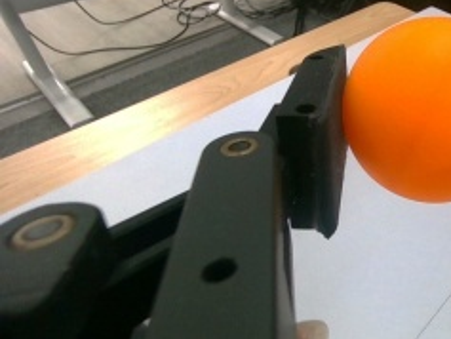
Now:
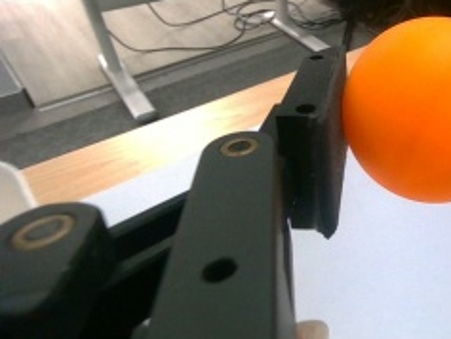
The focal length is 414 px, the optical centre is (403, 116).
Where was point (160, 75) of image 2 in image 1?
[97, 78]
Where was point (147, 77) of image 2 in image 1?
[82, 81]
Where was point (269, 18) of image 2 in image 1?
[214, 10]
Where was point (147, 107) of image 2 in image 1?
[83, 114]
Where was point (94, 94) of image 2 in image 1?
[21, 104]
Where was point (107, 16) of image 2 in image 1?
[28, 17]
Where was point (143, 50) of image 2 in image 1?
[76, 53]
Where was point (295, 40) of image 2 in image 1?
[245, 32]
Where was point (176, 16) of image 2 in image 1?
[110, 13]
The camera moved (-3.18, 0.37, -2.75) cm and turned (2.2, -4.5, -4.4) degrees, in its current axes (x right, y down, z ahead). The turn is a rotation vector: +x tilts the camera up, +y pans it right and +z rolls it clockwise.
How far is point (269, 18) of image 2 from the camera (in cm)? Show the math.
Same point in image 1: (214, 10)
Lens distortion: small
Without the rotation = (214, 10) rotated by (-2.2, 4.5, 4.4) degrees = (261, 17)
Parallax in x = 261 − 269 = -8 px, too small to triangulate
Depth ≈ 218.6 cm
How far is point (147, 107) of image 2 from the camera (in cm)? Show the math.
Same point in image 1: (83, 114)
Lens distortion: small
Without the rotation = (83, 114) rotated by (-2.2, 4.5, 4.4) degrees = (133, 108)
Parallax in x = 133 − 147 = -14 px
Pixels from centre = 133 − 403 = -270 px
Depth = (focal length × move right − pixels from centre × move ahead) / parallax = (414 × (-3.18) − (-270) × (-2.75)) / (-14) = (-1316.52 − 742.5) / (-14) = -2059.02 / (-14) = 147.1 cm
